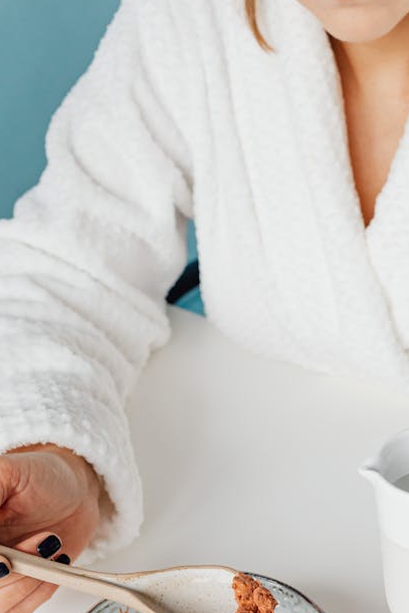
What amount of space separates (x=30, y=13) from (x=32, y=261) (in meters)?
1.28

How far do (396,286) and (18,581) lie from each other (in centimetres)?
53

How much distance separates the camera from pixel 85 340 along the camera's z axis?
1237 mm

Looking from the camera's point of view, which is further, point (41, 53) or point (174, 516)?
point (41, 53)

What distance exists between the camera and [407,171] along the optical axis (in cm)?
123

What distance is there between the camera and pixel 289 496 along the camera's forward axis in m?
1.08

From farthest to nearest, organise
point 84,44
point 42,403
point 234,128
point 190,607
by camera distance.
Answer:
point 84,44 > point 234,128 > point 42,403 > point 190,607

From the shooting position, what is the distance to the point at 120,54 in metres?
1.41

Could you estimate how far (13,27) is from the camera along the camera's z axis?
2509mm

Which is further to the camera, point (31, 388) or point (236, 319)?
point (236, 319)

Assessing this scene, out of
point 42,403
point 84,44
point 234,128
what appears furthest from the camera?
point 84,44

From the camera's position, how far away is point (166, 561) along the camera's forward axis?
102 centimetres

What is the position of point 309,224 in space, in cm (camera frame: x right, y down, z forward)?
(11, -9, 131)

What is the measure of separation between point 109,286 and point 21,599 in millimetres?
450

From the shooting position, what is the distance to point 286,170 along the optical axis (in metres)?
1.32

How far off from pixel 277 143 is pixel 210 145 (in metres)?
0.09

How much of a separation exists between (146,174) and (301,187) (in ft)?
0.60

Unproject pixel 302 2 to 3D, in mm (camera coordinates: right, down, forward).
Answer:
(95, -291, 1186)

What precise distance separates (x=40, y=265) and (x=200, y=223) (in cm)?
21

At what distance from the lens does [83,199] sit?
134 cm

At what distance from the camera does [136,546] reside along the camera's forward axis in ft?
3.44

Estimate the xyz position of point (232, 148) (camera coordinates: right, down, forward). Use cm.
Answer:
(3, -17, 136)

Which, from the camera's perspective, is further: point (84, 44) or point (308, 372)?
point (84, 44)
